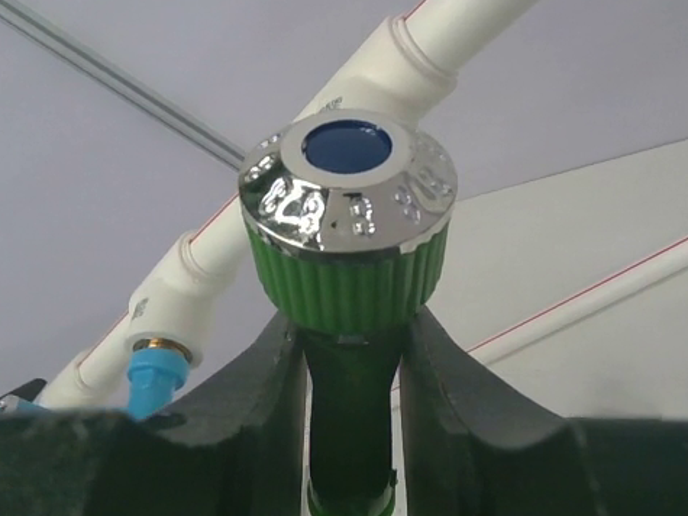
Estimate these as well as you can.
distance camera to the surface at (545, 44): 515 millimeters
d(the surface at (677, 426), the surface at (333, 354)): 77 millimeters
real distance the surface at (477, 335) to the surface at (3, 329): 612 millimeters
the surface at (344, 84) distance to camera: 175 millimeters
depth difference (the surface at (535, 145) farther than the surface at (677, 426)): 615 millimeters
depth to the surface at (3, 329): 758 millimeters
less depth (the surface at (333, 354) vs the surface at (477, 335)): the surface at (333, 354)
